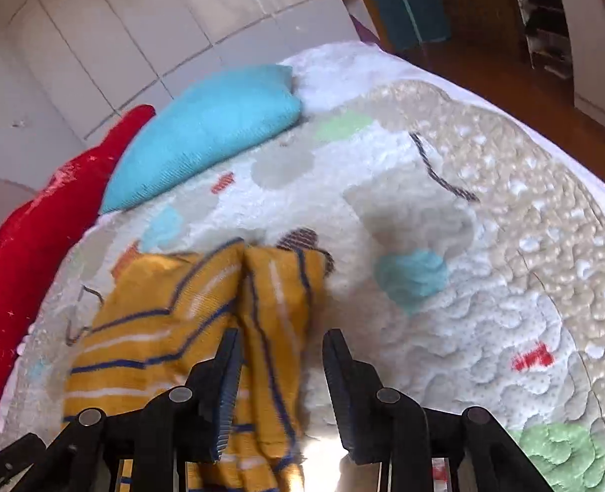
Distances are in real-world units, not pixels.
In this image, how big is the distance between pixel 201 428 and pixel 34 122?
2.439 metres

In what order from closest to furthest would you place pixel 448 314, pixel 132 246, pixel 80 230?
pixel 448 314 < pixel 132 246 < pixel 80 230

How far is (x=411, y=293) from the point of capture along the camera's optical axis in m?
0.202

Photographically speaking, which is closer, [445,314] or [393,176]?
[445,314]

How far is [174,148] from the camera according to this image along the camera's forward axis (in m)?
0.475

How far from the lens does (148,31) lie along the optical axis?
141.8 centimetres

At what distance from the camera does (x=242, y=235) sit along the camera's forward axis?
13.36 inches

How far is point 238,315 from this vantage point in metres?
0.201

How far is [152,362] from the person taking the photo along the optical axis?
0.568ft

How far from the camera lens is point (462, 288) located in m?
0.185

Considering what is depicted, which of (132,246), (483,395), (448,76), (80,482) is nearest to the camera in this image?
(80,482)

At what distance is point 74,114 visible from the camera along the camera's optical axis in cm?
169.3

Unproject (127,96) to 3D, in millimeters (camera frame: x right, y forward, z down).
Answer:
(-1198, 1709, -1068)

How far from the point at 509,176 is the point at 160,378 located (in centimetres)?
31.0

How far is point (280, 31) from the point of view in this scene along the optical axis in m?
1.561

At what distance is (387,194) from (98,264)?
50.0 centimetres

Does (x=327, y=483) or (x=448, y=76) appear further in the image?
(x=448, y=76)

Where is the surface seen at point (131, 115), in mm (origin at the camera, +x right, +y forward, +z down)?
(-670, 1009, -530)

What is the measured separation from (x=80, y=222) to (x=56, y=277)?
6.90 inches

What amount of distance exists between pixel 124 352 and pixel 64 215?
670 millimetres

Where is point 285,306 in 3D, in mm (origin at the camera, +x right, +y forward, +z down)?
(-11, 204, 41)

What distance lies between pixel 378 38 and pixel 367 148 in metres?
2.481

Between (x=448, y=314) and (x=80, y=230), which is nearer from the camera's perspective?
(x=448, y=314)
